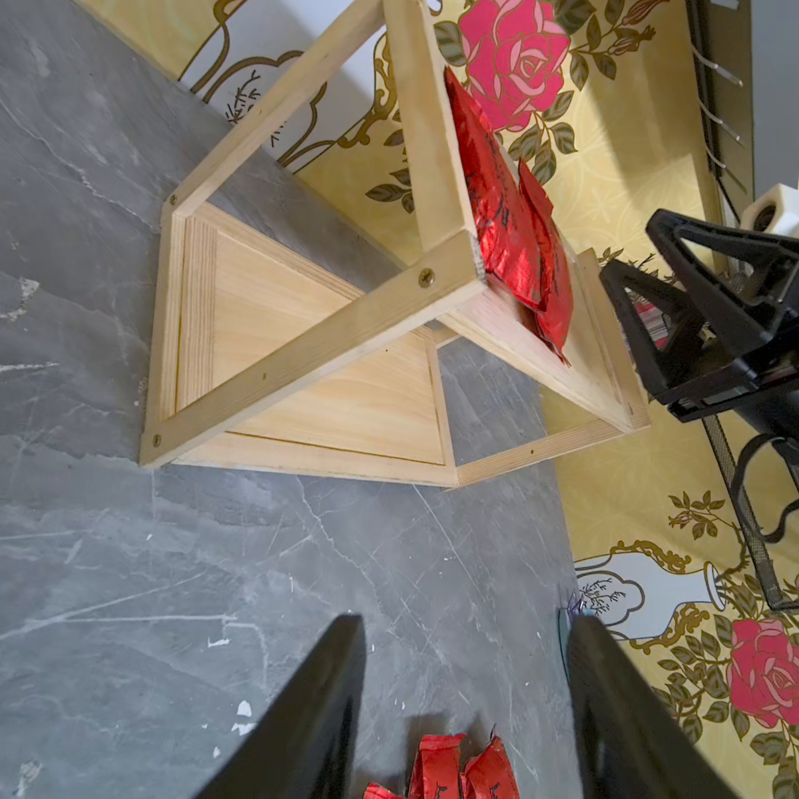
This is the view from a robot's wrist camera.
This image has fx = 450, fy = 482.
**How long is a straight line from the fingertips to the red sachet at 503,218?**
13.9 cm

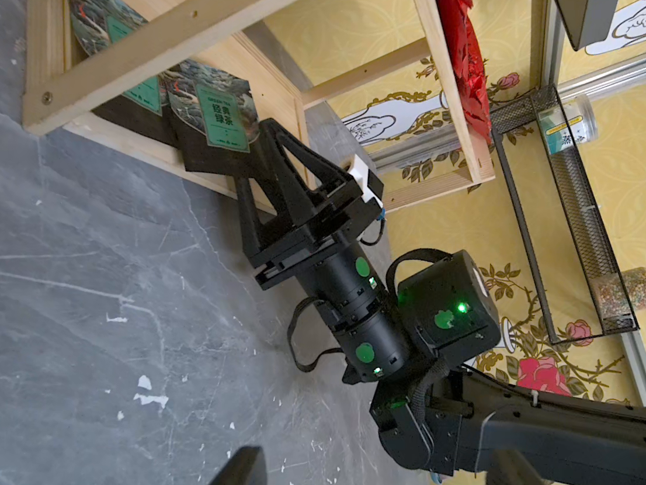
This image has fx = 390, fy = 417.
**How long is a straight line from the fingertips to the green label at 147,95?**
25.5 cm

